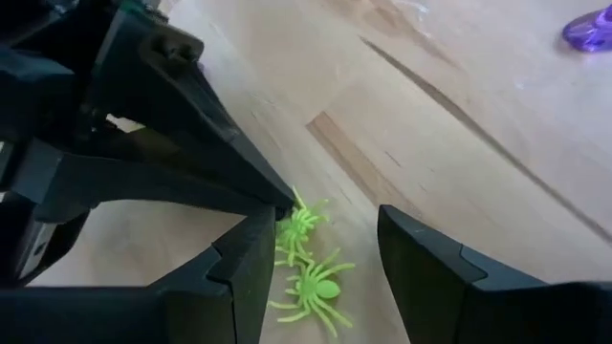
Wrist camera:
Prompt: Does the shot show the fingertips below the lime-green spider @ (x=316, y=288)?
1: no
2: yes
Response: 1

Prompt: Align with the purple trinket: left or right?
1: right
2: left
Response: 1

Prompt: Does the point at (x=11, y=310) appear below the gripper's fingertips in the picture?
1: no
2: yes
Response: 2

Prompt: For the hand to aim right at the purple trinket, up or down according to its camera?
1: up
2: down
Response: 1

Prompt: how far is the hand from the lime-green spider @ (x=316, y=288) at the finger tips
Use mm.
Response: 26 mm

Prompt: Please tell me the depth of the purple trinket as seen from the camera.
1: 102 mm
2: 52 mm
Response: 1

